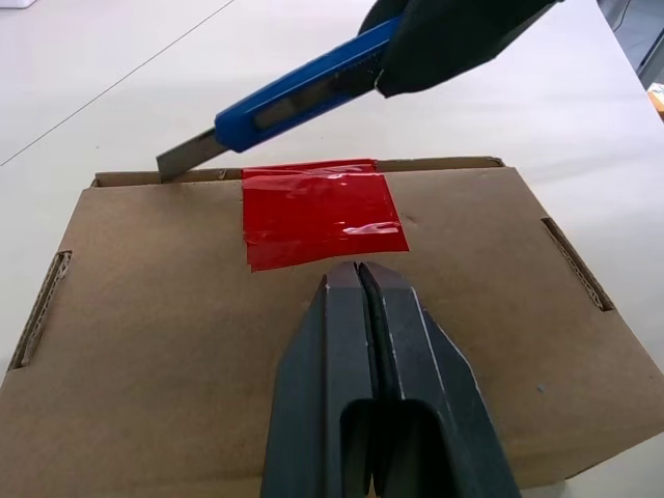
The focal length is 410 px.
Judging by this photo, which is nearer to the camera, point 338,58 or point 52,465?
point 52,465

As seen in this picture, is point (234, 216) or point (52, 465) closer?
point (52, 465)

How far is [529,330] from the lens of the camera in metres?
0.106

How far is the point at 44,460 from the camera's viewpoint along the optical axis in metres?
0.077

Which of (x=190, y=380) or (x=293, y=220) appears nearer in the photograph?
(x=190, y=380)

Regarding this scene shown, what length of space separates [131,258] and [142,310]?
2.0cm

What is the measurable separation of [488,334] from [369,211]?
0.054 metres

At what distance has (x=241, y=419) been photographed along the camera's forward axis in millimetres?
84

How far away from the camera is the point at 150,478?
0.244 feet

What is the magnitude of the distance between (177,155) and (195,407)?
8.8 centimetres

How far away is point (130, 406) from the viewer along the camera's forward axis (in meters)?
0.085

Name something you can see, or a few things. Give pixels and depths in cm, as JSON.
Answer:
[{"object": "cutter", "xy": [302, 93], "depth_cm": 12.0}]

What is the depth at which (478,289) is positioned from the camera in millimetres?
115

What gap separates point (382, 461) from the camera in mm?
62

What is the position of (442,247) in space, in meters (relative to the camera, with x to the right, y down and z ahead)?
(0.035, -0.001, 0.127)

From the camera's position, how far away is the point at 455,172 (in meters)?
0.154

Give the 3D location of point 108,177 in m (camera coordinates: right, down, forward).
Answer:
(-0.079, -0.026, 0.144)
